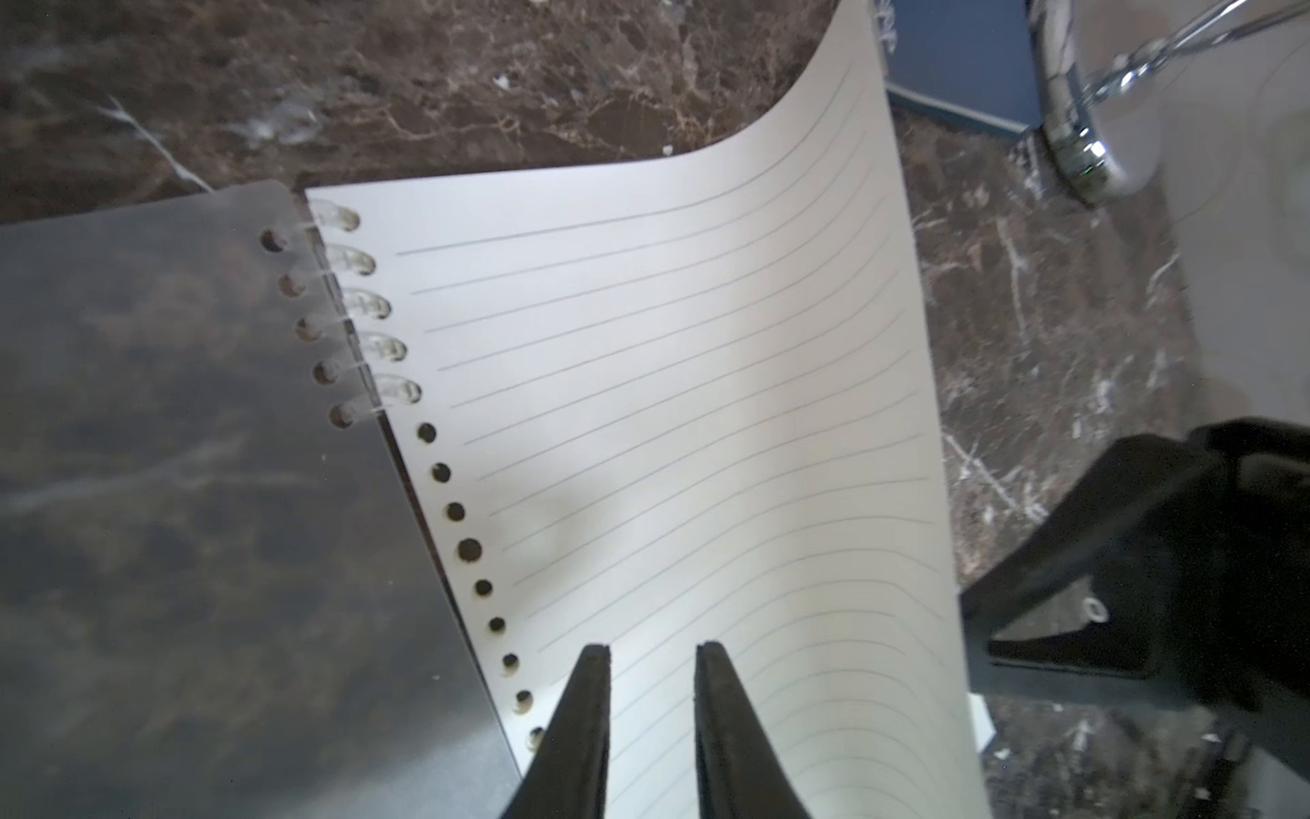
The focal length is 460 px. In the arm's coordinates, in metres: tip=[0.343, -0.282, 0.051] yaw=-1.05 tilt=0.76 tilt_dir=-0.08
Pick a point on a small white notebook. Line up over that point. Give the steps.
Small white notebook: pixel (657, 325)
Where the gripper would land: (585, 617)
Offset right in the image: about 0.021 m
Offset up in the image: about 0.080 m
Image right, in the arm's axes = (cos(yaw), sin(yaw)) = (cos(-1.05), sin(-1.05)) = (0.498, -0.867)
Image up, in the arm's axes = (-sin(yaw), cos(yaw)) = (0.867, 0.498)
Move = offset right * image right + offset up * image up = 0.021 * (0.498, -0.867) + 0.080 * (0.867, 0.498) = (0.080, 0.022) m
New position = tip + move = (0.343, -0.282) + (0.080, 0.022) = (0.423, -0.260) m
Distance to move = sqrt(0.080^2 + 0.022^2) = 0.083 m
Lined up before the move (within 0.02 m)? 0.083 >= 0.02, so no
